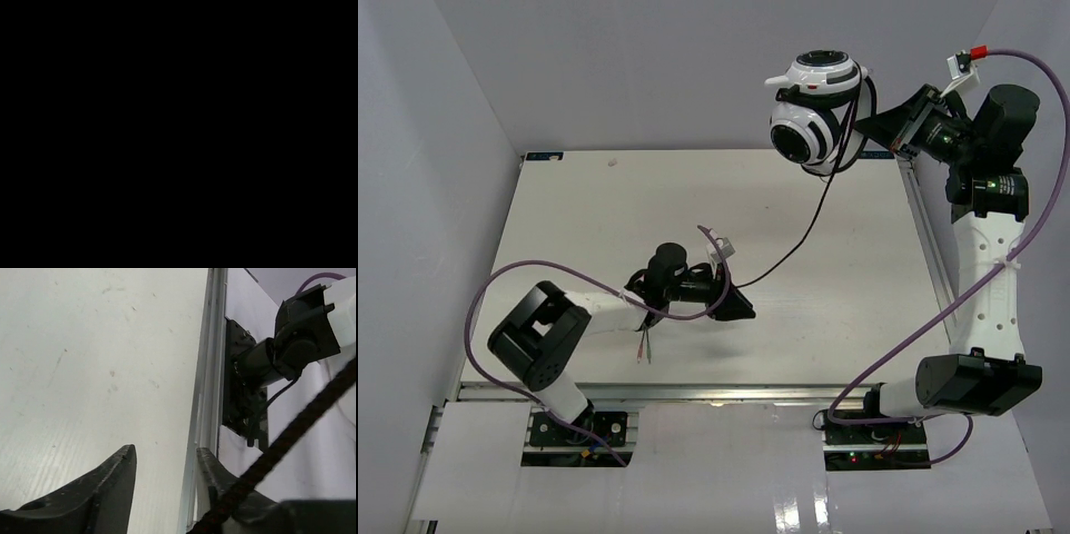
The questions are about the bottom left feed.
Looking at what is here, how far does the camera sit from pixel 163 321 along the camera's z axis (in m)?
0.381

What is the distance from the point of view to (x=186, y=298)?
439mm

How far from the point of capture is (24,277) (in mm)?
267

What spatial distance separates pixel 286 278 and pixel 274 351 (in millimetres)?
325

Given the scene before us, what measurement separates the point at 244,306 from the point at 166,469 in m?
0.386

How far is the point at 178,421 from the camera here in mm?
330

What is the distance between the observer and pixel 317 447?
569 millimetres

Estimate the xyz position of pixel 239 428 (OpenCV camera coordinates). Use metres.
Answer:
(0.083, 0.037, 0.398)

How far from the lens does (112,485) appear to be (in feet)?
0.318

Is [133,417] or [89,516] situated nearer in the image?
[89,516]

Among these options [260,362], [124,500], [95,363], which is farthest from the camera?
[260,362]

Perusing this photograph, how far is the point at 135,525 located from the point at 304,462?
0.369 m

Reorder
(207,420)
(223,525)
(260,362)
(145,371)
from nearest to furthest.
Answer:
1. (223,525)
2. (145,371)
3. (207,420)
4. (260,362)

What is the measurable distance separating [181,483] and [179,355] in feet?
0.529

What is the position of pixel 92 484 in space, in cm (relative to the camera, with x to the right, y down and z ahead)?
(-2.7, 2.7, 9.2)

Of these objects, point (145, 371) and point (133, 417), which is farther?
point (145, 371)

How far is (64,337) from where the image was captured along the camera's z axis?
271mm

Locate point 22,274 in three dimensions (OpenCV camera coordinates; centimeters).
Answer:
(-13.8, -11.2, 26.6)

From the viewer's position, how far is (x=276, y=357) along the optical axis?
0.387 meters

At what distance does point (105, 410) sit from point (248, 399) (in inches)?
9.27

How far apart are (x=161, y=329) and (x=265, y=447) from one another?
0.230 metres

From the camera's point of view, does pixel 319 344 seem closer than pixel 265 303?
Yes

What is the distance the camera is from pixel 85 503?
7.6 cm
